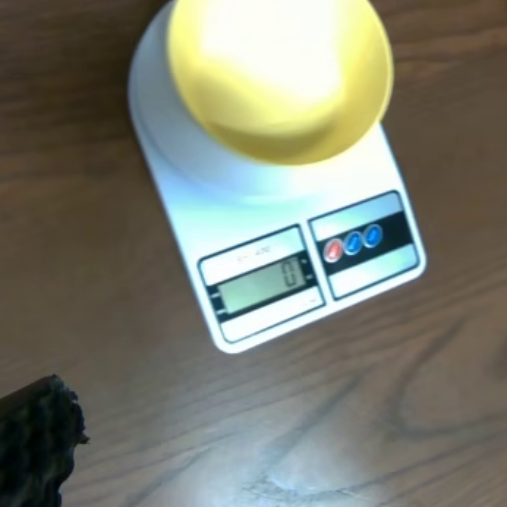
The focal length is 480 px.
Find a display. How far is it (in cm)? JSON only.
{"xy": [277, 279], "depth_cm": 29.7}
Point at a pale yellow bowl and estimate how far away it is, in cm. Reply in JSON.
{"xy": [280, 57], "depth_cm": 28.6}
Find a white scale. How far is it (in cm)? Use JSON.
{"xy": [296, 235], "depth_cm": 30.0}
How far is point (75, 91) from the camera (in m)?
0.30
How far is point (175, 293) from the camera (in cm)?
29.8
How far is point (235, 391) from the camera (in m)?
0.30
